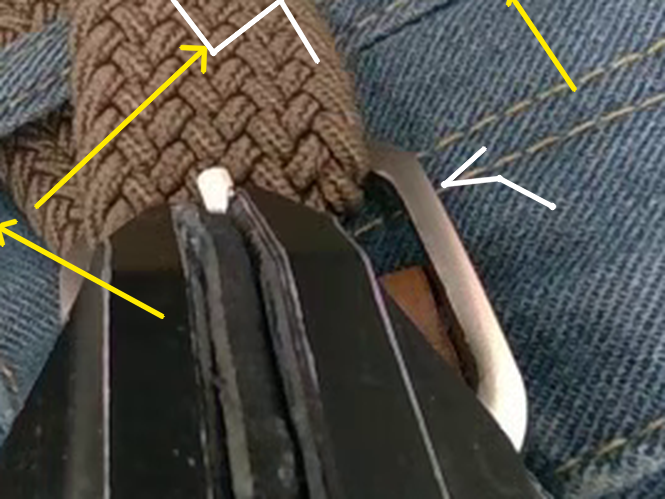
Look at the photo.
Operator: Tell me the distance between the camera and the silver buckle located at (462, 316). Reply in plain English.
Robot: It's 3.7 inches away.
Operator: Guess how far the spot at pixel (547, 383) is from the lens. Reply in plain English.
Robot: Close to 4.0 inches.
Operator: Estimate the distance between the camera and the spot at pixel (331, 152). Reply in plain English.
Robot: 4.2 inches or so.
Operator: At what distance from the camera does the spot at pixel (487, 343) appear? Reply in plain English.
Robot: It's 3.6 inches away.
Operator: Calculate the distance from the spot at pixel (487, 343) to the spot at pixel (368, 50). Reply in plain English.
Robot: ~1.9 inches
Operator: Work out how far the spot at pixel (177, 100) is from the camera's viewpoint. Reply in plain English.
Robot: The depth is 4.1 inches.
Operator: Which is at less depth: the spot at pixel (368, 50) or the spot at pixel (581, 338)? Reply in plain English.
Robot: That's the spot at pixel (581, 338).
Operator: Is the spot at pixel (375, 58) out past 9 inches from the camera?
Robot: No.
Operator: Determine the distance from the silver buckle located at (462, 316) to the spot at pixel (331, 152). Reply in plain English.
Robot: roughly 0.9 inches
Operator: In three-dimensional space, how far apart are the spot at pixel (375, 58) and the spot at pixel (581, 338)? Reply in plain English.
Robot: 1.7 inches or so.
